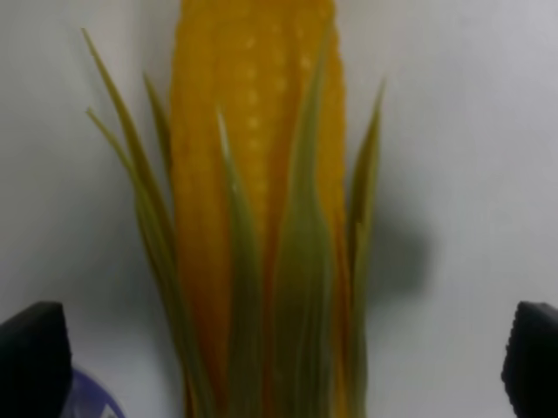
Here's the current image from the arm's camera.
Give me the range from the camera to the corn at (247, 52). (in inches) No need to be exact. 4 inches
